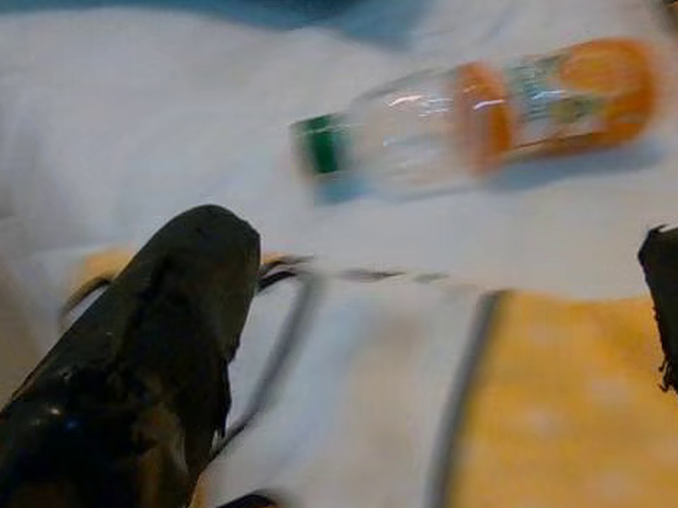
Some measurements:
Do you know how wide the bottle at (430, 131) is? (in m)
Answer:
0.056 m.
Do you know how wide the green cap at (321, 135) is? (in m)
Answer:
0.023 m.
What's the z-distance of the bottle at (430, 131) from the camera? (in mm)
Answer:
305 mm.
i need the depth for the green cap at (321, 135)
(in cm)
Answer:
28.0 cm.
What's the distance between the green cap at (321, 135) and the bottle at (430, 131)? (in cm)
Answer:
5.9 cm.
